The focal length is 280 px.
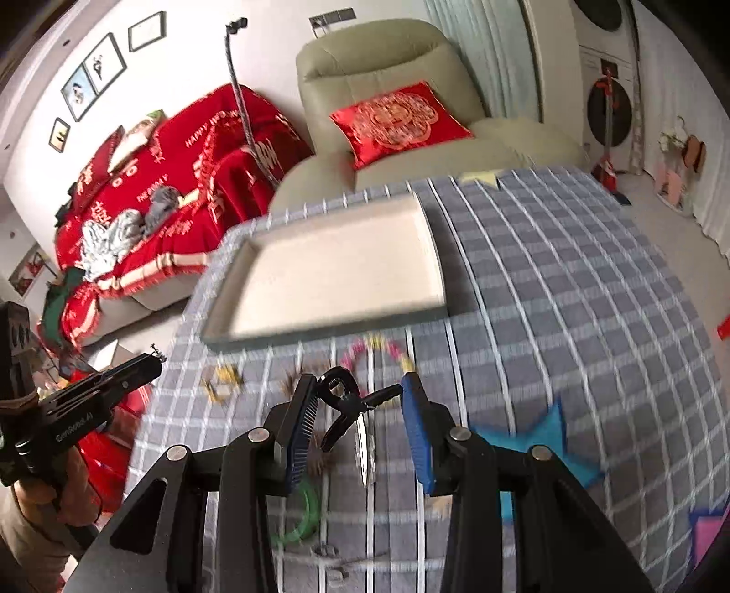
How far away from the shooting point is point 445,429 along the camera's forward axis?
78mm

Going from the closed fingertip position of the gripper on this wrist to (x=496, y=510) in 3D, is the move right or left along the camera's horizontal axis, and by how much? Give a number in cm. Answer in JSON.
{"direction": "right", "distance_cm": 2.8}

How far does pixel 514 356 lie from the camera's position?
0.220m

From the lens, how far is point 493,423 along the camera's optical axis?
193 millimetres

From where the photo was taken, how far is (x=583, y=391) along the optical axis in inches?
6.93

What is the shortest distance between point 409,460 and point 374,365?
0.312ft

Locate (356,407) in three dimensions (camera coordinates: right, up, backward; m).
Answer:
(0.000, -0.043, -0.122)

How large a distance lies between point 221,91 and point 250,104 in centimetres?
20.6

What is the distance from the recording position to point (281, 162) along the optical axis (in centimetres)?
114.9

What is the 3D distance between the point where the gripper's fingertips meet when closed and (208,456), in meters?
0.078

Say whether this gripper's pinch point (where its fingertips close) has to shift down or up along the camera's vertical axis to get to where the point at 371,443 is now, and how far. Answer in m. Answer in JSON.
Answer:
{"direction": "down", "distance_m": 0.072}

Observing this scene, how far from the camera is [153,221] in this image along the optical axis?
117.0cm

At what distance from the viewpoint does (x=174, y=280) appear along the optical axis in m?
1.118

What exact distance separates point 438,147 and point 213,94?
1.300 m

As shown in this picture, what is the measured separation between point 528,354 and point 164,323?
176.6cm

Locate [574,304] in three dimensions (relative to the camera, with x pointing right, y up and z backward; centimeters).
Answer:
(22.4, 0.8, -22.7)

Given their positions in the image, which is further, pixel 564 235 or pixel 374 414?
pixel 564 235

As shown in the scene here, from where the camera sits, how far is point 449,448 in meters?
0.071

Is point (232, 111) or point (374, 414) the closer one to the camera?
point (374, 414)

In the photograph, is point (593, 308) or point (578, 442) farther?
point (593, 308)

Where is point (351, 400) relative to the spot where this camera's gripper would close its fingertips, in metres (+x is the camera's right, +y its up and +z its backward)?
(-0.004, -0.004, 0.006)

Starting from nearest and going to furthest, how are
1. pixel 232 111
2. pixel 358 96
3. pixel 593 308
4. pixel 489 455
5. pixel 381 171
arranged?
pixel 489 455, pixel 593 308, pixel 381 171, pixel 358 96, pixel 232 111

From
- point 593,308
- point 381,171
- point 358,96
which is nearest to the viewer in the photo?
point 593,308

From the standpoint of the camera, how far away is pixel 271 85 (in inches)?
46.59

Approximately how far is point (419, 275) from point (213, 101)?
1.588m

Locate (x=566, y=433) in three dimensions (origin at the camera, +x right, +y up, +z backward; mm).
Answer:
(167, -98, -163)

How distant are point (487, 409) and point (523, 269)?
0.168 meters
